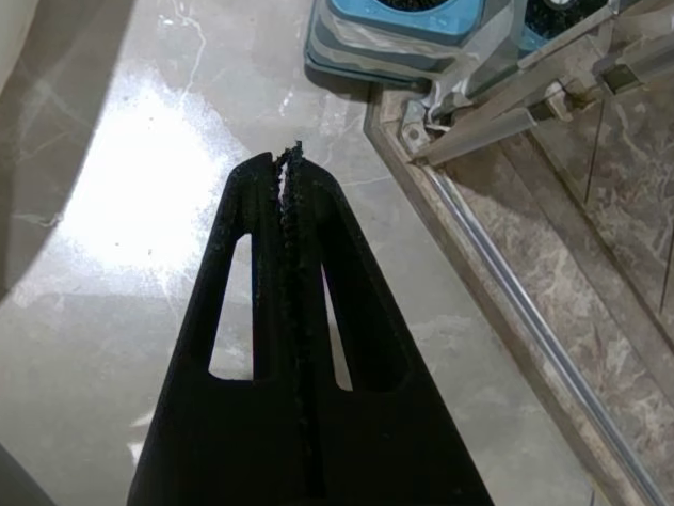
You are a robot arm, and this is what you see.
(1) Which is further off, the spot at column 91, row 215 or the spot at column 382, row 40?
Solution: The spot at column 91, row 215
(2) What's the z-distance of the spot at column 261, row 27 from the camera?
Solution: 23.2 inches
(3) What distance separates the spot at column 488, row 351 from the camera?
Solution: 24.6 inches
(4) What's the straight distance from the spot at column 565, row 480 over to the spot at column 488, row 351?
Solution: 4.9 inches
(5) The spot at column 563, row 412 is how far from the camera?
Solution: 23.8 inches
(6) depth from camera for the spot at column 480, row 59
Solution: 18.1 inches
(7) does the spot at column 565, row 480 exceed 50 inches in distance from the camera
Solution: No
